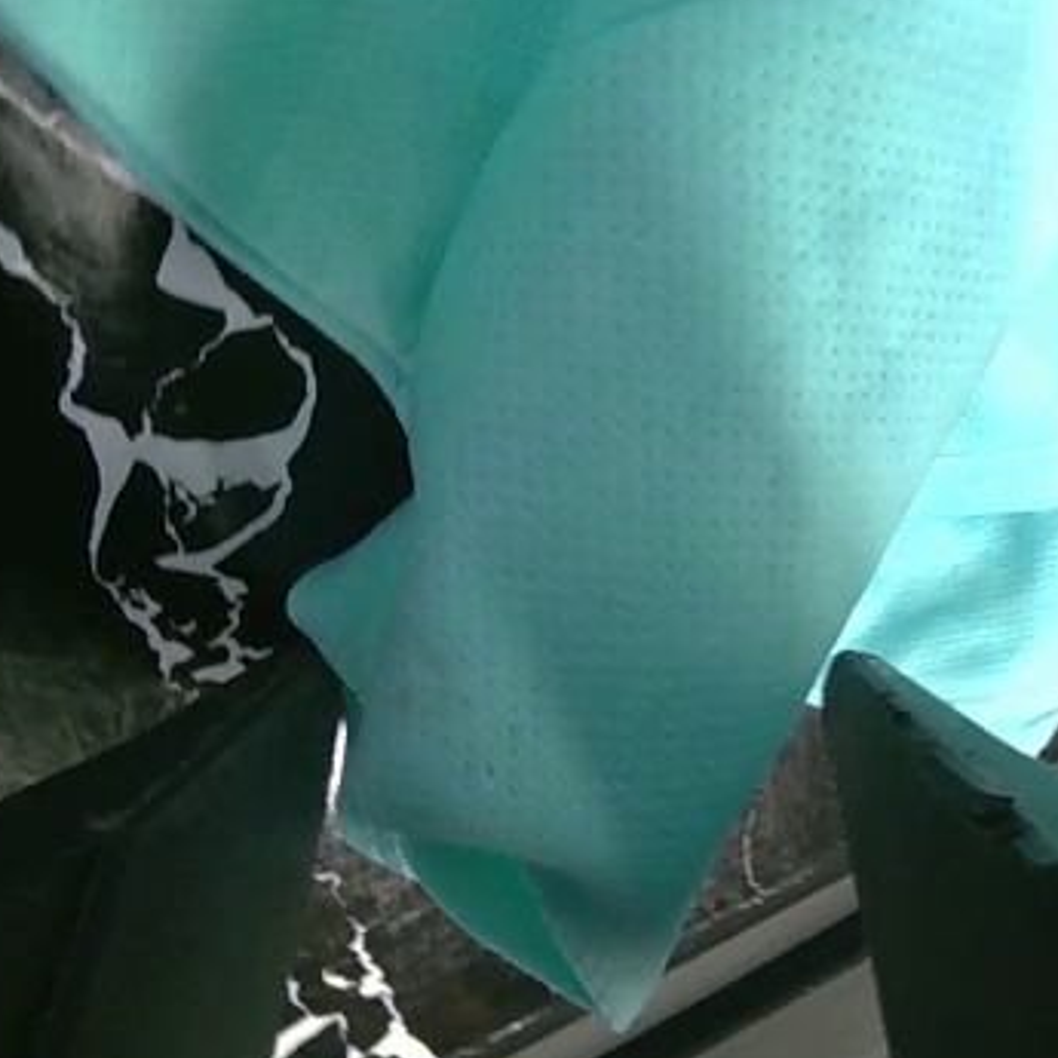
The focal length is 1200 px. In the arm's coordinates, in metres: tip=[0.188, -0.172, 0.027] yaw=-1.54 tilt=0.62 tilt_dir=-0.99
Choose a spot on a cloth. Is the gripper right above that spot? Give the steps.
Cloth: at (826, 191)
Spot straight below the gripper: (581, 681)
Error right in the image ≈ 0.008 m
Error up in the image ≈ 0.066 m
Image right, in the arm's axes = (cos(yaw), sin(yaw)) = (cos(-1.54), sin(-1.54)) = (0.031, -1.000)
Image up, in the arm's axes = (-sin(yaw), cos(yaw)) = (1.000, 0.031)
Move = error right × image right + error up × image up = 0.008 × (0.031, -1.000) + 0.066 × (1.000, 0.031) = (0.066, -0.006) m
New position = tip + move = (0.188, -0.172) + (0.066, -0.006) = (0.254, -0.178) m
Length of the move = √(0.066² + (-0.006)²) = 0.066 m
Lined up (within 0.02 m)? 0.066 ≥ 0.02, so no
